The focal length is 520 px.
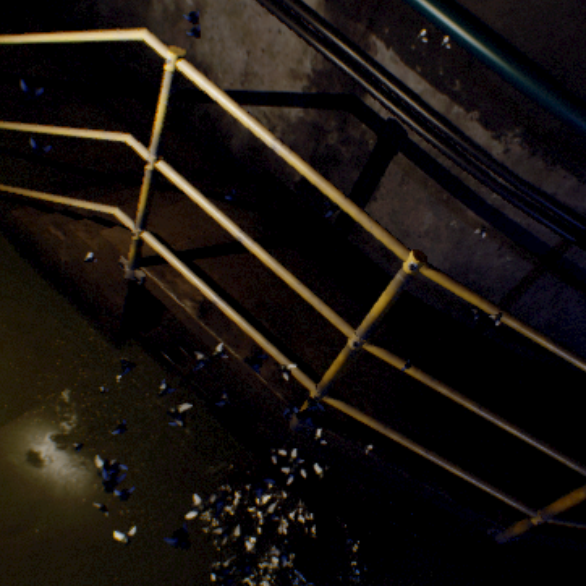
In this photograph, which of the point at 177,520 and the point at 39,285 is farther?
the point at 39,285

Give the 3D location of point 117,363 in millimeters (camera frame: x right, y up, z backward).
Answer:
(-1093, -456, -3590)

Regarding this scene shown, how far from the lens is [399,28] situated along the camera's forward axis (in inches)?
114

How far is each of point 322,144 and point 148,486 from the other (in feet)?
8.00

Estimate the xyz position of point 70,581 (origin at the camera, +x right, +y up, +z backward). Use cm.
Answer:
(-110, -147, -287)

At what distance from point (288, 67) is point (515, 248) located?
1913 millimetres

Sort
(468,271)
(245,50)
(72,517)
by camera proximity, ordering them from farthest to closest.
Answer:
(245,50) → (468,271) → (72,517)

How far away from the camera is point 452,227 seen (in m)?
3.21

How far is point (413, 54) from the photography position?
2.90 meters

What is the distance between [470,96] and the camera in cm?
278

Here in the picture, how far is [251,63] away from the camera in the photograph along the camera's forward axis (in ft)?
12.1

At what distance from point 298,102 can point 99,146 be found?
5.99 feet

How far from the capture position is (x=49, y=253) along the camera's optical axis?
3585mm

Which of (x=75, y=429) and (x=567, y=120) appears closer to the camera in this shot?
(x=567, y=120)

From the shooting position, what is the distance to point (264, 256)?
2.33 m

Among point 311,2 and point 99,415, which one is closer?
point 311,2

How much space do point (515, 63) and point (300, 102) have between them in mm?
1538

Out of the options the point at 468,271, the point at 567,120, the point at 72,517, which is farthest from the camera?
the point at 468,271

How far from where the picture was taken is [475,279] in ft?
11.1

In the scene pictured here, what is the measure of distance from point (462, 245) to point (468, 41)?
48.3 inches

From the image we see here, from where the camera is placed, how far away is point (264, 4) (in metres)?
3.29

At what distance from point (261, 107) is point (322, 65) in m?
0.64

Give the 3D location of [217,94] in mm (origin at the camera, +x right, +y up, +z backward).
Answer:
(-272, 766, -2087)
